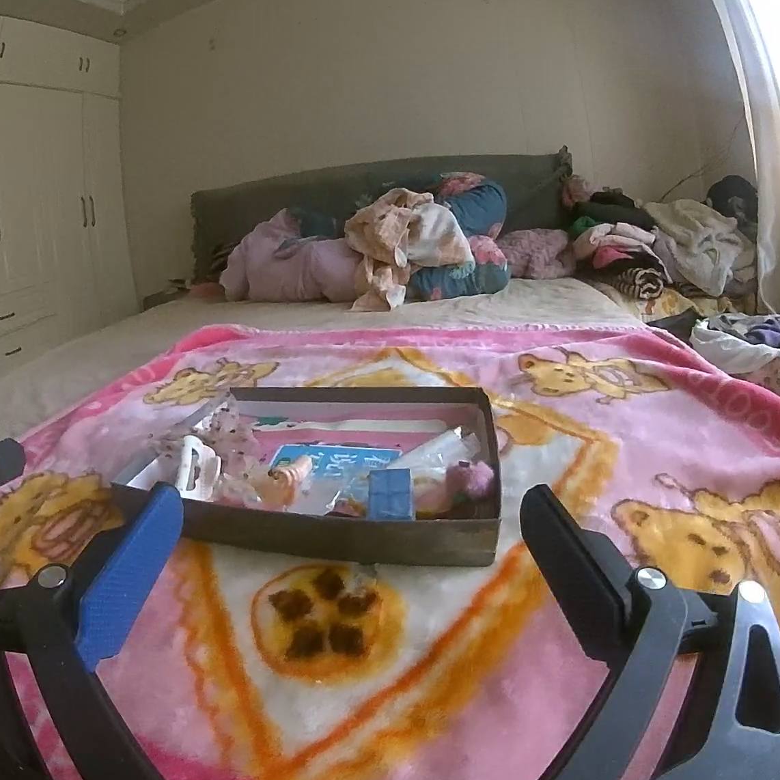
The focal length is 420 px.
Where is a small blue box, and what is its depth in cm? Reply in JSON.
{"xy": [387, 485], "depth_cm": 27.4}
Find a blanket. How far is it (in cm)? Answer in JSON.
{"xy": [402, 232], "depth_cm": 125.8}
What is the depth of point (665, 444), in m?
0.324
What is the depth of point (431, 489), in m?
0.302
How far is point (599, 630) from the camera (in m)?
0.061
